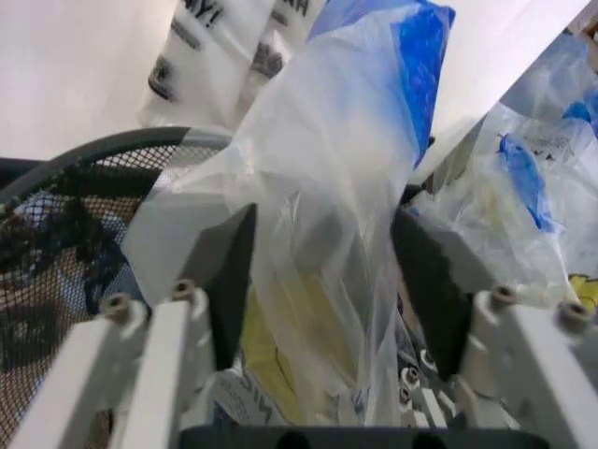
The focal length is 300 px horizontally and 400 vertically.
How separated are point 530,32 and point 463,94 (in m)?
0.11

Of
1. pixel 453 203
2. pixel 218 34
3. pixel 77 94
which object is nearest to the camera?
pixel 218 34

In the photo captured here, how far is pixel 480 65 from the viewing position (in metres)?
0.50

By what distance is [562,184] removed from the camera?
0.56 meters

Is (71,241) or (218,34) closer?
(218,34)

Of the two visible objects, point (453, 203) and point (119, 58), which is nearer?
point (119, 58)

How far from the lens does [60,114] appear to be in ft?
1.17

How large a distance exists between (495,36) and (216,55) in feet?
1.42

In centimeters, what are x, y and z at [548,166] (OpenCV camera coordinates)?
(46.7, -8.1, 56.1)

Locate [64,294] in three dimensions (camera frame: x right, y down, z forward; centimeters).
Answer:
(-30.3, 6.8, 38.8)

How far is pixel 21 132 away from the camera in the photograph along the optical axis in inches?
14.12

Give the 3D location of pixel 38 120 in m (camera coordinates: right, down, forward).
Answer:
(-0.308, -0.092, 0.355)

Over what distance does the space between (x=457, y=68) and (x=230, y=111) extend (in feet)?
1.25

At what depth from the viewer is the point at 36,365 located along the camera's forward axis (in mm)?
352

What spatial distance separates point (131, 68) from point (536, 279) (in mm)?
611

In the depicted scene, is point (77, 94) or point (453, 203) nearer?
point (77, 94)

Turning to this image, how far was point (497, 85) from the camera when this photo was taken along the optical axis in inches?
21.82

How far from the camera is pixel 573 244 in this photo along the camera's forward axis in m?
0.50

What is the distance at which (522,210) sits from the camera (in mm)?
487

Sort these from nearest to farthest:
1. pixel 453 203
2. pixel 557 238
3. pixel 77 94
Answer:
pixel 77 94 < pixel 557 238 < pixel 453 203

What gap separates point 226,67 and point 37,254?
32.3 centimetres

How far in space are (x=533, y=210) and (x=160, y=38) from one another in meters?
0.56

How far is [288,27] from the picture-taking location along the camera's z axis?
35.3 centimetres
